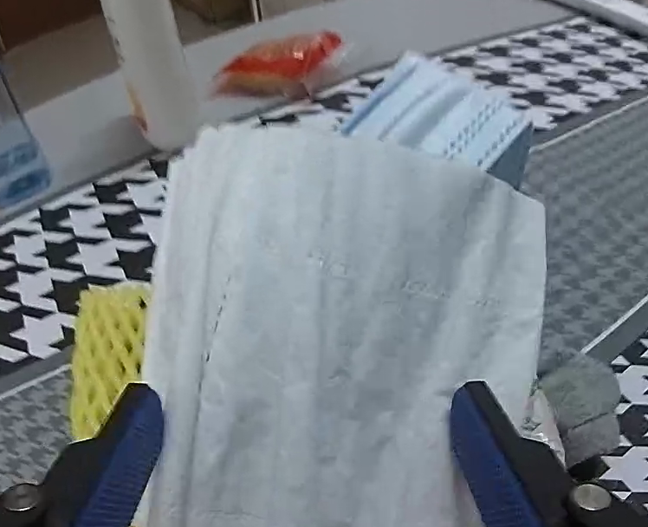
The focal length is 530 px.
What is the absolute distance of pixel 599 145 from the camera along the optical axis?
0.882 ft

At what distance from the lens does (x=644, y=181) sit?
24.3 cm

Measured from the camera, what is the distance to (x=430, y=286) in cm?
12.1

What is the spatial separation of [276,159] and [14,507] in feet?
0.312

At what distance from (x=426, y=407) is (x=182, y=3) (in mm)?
3374

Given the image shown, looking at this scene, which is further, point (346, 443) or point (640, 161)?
point (640, 161)

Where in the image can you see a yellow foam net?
(106,333)

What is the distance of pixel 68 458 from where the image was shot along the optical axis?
0.082m

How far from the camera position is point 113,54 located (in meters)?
2.530

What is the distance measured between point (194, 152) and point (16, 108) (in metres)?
0.203

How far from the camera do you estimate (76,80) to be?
2.342m

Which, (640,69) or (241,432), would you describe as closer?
(241,432)

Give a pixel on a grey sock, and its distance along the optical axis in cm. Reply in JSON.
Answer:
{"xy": [583, 402], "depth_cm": 14.0}

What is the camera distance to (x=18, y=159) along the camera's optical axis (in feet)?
0.910

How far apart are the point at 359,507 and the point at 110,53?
115.01 inches

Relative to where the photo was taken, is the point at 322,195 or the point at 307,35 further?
the point at 307,35

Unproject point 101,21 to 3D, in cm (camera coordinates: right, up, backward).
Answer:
(-144.6, 158.1, -301.5)

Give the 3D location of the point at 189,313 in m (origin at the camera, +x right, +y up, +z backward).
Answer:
(-0.032, -0.012, -0.124)

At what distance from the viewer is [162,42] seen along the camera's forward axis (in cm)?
25.6
